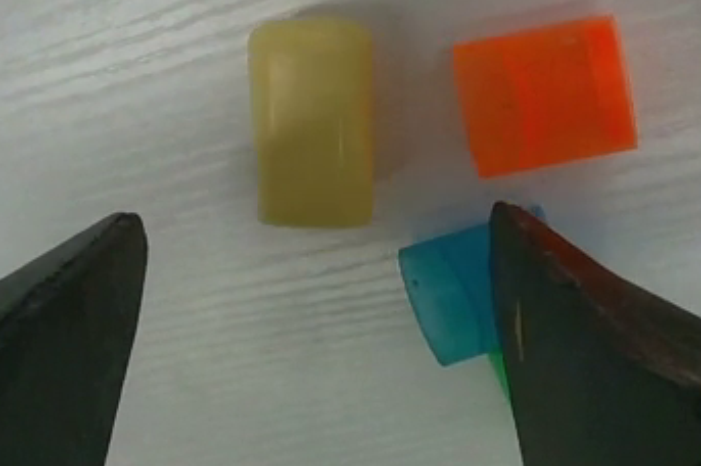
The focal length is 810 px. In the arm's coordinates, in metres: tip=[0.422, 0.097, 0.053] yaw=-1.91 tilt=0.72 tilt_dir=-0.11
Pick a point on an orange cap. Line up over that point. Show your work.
Orange cap: pixel (540, 92)
Spot straight below the gripper: (326, 214)
Gap right in the picture ~ 0.040 m
Gap up in the picture ~ 0.024 m
Picture right, in the arm's axes = (cos(yaw), sin(yaw)) = (cos(-1.91), sin(-1.91)) = (-0.333, -0.943)
Picture up, in the arm's axes = (-sin(yaw), cos(yaw)) = (0.943, -0.333)
Move = gap right * picture right + gap up * picture up = 0.040 * (-0.333, -0.943) + 0.024 * (0.943, -0.333) = (0.009, -0.046) m
New position = tip + move = (0.422, 0.097) + (0.009, -0.046) = (0.431, 0.051) m
Distance to move = sqrt(0.009**2 + (-0.046)**2) = 0.047 m
Lined up before the move (within 0.02 m)? 0.047 >= 0.02, so no
